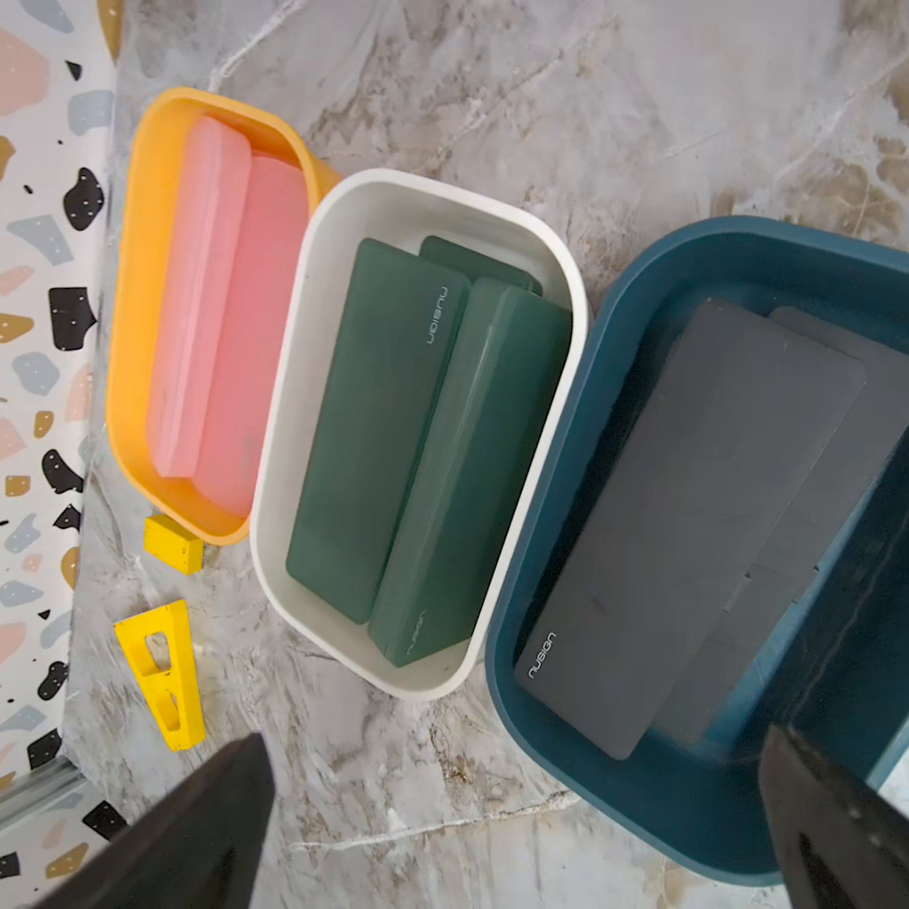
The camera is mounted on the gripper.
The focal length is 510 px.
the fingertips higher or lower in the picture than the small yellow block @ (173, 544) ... Lower.
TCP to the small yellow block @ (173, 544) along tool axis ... 30.1 centimetres.
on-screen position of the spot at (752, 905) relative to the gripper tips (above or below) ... Below.
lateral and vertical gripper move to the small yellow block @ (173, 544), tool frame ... Left 29.2 centimetres, then down 15.9 centimetres.
